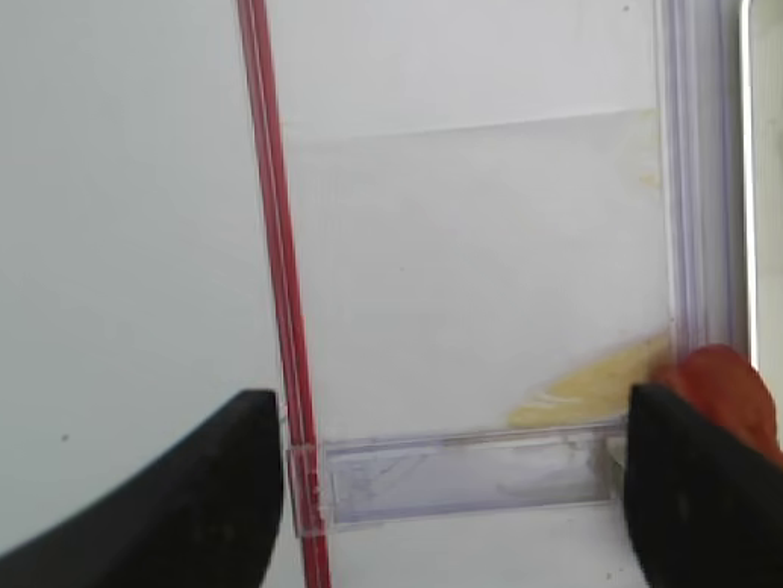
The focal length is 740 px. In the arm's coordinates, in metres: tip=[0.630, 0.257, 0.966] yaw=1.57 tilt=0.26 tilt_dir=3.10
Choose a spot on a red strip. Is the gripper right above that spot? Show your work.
Red strip: pixel (318, 584)
Where the gripper would land: (442, 285)
Gap right in the image ≈ -0.055 m
Gap up in the image ≈ -0.132 m
Image right, in the arm's axes = (cos(yaw), sin(yaw)) = (cos(1.57), sin(1.57)) = (0.001, 1.000)
Image up, in the arm's axes = (-sin(yaw), cos(yaw)) = (-1.000, 0.001)
Move = gap right × image right + gap up × image up = -0.055 × (0.001, 1.000) + (-0.132) × (-1.000, 0.001) = (0.132, -0.055) m
Goal = tip + move = (0.630, 0.257) + (0.132, -0.055) = (0.762, 0.202) m
Distance to move = √(0.132² + (-0.055)²) = 0.143 m
Lined up (within 0.02 m)? 0.143 ≥ 0.02, so no
